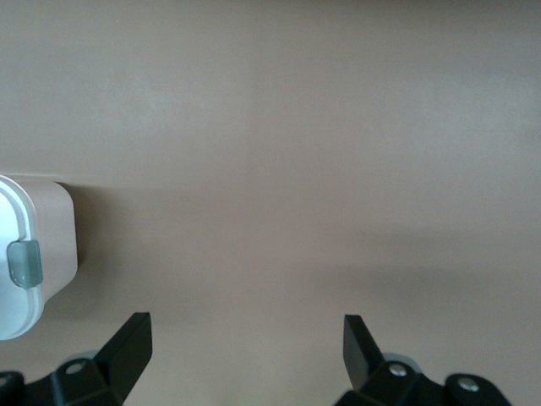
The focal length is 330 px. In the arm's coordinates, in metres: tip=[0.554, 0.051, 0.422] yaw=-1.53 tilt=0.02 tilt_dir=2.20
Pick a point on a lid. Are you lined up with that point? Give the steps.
Lid: at (21, 275)
Going straight down, the gripper lands at: (269, 207)
Error right in the image ≈ -0.335 m
Error up in the image ≈ -0.069 m
Image right, in the arm's axes = (cos(yaw), sin(yaw)) = (cos(-1.53), sin(-1.53)) = (0.041, -0.999)
Image up, in the arm's axes = (-sin(yaw), cos(yaw)) = (0.999, 0.041)
Move = error right × image right + error up × image up = -0.335 × (0.041, -0.999) + (-0.069) × (0.999, 0.041) = (-0.083, 0.332) m
Target = tip + move = (0.554, 0.051) + (-0.083, 0.332) = (0.471, 0.383) m
Distance to move = √((-0.083)² + 0.332²) = 0.342 m
Lined up (within 0.02 m)? 0.342 ≥ 0.02, so no
